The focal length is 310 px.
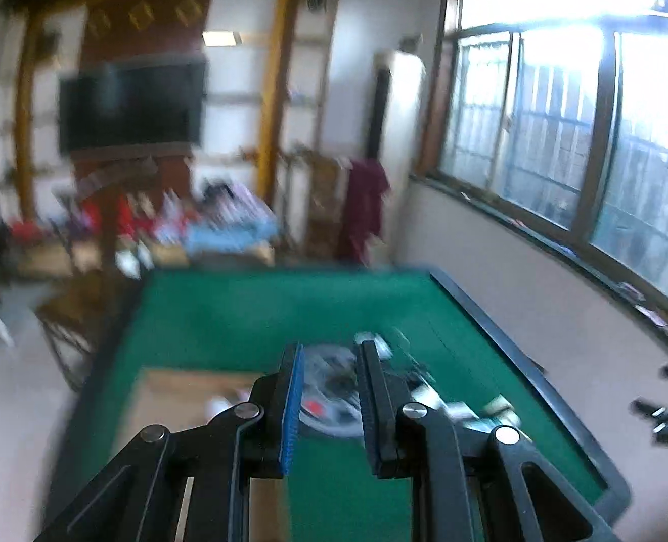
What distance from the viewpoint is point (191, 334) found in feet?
1.79

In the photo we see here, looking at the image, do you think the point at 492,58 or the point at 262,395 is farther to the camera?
the point at 492,58

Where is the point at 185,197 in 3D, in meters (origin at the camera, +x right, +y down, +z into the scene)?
(-1.091, -0.547, 2.057)

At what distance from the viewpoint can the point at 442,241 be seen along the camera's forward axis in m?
1.87

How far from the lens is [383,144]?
6.229 feet

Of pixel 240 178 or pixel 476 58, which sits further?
pixel 240 178

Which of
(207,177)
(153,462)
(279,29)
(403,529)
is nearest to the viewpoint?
(153,462)

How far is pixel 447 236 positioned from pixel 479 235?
0.27m

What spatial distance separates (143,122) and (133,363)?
6.351ft

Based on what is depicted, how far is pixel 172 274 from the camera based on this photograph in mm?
723

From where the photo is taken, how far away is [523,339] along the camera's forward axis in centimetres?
126.0

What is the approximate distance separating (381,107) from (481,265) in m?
1.17

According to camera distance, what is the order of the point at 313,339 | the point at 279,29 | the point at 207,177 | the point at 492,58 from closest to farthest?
1. the point at 313,339
2. the point at 492,58
3. the point at 279,29
4. the point at 207,177

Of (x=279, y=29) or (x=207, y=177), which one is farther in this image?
(x=207, y=177)

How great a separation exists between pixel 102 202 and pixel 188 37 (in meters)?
1.62

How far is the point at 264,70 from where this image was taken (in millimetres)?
1821

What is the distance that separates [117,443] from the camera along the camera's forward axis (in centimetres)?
30.6

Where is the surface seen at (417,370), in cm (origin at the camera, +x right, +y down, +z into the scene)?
(15.7, 18.6, 54.8)

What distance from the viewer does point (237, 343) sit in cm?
54.9

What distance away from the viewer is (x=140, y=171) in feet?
2.79

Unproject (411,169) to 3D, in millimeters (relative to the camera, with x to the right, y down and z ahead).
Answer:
(560, -729, 2114)

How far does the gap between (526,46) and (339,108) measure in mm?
1370

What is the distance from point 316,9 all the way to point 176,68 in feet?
3.45
